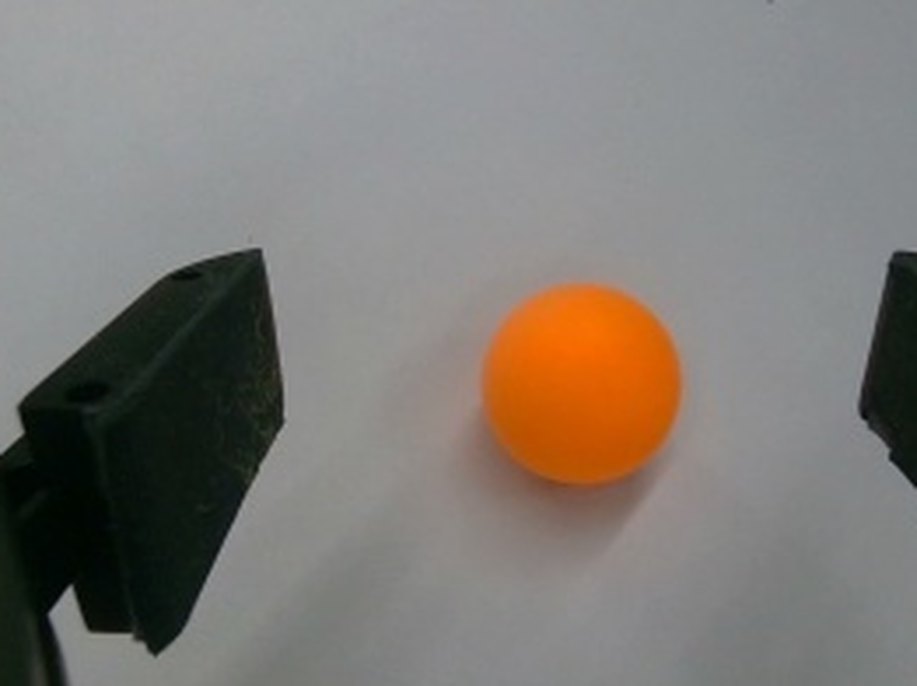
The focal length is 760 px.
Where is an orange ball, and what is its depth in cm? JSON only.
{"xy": [582, 379], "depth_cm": 13.6}
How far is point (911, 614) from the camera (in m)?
0.163
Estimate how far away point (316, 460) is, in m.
0.157
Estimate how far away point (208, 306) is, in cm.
8.4
